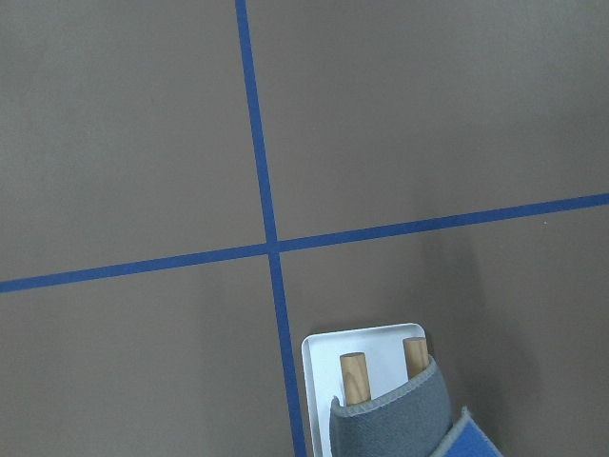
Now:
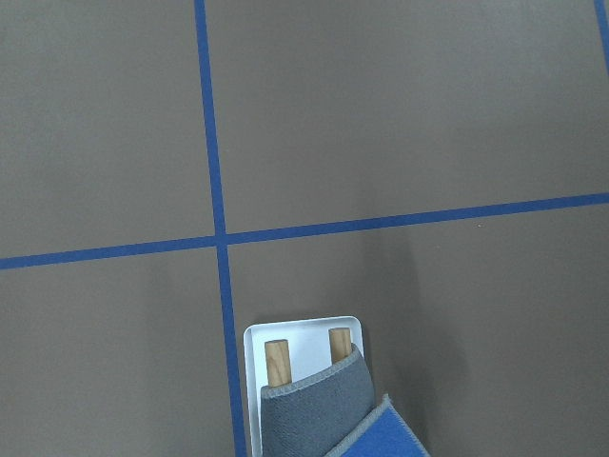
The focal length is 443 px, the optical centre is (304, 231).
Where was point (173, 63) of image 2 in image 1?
[216, 67]
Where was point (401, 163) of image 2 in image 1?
[458, 160]
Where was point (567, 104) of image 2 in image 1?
out of view
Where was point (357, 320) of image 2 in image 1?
[420, 327]
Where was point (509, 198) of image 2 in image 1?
[576, 192]
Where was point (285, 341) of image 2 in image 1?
[362, 354]
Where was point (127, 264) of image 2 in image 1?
[177, 275]
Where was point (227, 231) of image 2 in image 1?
[279, 238]
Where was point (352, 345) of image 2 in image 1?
[429, 356]
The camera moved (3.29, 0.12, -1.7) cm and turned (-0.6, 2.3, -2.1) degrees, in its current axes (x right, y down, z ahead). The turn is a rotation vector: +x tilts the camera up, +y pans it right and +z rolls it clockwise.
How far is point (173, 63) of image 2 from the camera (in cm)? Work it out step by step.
In image 1: (216, 67)
Lens distortion: small
Corrected for the turn = (216, 67) rotated by (0.6, -2.3, 2.1) degrees = (203, 57)
Parallax in x = 203 - 173 = 30 px
Pixels from centre = 203 - 304 = -101 px
Depth = (focal length × move right - pixels from centre × move ahead) / parallax = (443 × 3.29 - (-101) × (-1.7)) / 30 = (1457.47 - 171.7) / 30 = 1285.77 / 30 = 42.9 cm
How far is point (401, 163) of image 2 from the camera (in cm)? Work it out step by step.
In image 1: (458, 160)
Lens distortion: small
Corrected for the turn = (458, 160) rotated by (0.6, -2.3, 2.1) degrees = (441, 162)
Parallax in x = 441 - 401 = 40 px
Pixels from centre = 441 - 304 = 137 px
Depth = (focal length × move right - pixels from centre × move ahead) / parallax = (443 × 3.29 - 137 × (-1.7)) / 40 = (1457.47 - (-232.9)) / 40 = 1690.37 / 40 = 42.3 cm
